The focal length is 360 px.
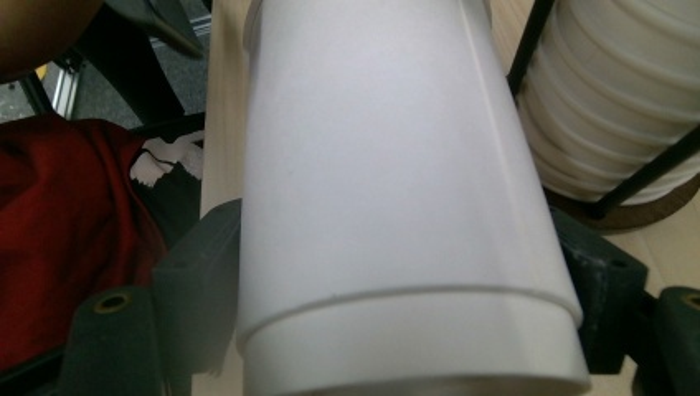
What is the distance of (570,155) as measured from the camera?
0.492ft

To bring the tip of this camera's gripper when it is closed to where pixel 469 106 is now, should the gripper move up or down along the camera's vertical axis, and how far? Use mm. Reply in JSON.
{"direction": "up", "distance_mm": 23}

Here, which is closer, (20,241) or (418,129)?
(418,129)

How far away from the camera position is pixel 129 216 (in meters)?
0.28

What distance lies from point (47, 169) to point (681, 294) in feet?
1.08

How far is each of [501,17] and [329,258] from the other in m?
0.25

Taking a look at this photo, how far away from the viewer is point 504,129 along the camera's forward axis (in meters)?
0.07

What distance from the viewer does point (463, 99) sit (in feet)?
0.22

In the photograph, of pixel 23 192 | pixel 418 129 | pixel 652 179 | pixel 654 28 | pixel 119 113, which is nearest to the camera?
pixel 418 129

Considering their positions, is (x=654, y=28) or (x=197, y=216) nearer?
(x=654, y=28)

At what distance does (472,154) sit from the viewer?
0.06 meters

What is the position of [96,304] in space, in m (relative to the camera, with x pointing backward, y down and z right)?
(-0.060, 0.018, -0.043)

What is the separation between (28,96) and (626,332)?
1227 millimetres

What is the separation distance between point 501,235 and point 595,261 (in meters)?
0.02

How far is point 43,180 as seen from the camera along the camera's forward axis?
0.787ft

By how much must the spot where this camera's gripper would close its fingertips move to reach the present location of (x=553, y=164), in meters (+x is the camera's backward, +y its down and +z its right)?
(-0.048, -0.021, 0.083)

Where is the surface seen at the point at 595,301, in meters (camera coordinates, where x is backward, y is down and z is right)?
(-0.065, 0.019, 0.045)

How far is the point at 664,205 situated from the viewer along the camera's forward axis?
0.554ft

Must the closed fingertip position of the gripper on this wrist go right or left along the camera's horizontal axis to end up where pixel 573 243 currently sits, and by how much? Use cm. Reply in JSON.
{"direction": "right", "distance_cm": 3.6}

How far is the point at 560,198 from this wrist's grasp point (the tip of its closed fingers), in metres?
0.11

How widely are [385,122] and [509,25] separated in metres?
0.23

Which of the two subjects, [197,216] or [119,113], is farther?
[119,113]

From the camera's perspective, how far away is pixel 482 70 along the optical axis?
74 mm

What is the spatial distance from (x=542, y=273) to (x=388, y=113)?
36 millimetres

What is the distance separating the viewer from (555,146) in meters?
0.15

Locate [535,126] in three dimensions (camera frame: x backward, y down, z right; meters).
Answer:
(-0.158, -0.031, 0.082)

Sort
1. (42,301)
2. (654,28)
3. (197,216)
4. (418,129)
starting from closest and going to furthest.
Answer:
(418,129) → (654,28) → (42,301) → (197,216)
